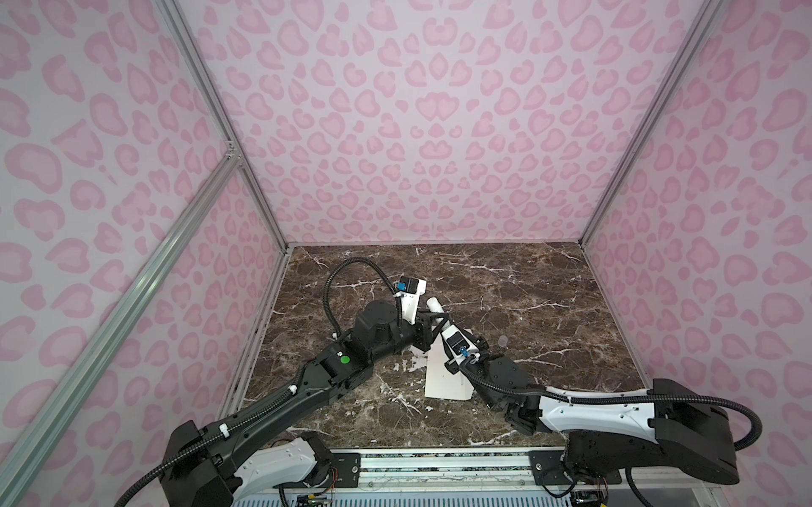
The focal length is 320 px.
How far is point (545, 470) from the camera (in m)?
0.743
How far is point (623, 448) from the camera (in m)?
0.554
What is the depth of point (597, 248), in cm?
121.3
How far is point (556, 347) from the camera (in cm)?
95.2
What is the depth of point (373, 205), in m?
1.139
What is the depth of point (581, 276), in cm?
112.6
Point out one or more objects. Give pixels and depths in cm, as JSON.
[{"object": "metal base rail", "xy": [502, 470], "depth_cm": 75.8}]
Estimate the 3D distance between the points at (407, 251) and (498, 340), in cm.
47.7
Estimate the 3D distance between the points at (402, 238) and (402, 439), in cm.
72.2
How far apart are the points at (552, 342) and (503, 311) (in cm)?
17.0
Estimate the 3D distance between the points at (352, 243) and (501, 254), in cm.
58.4
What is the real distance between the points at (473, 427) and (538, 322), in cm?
39.1
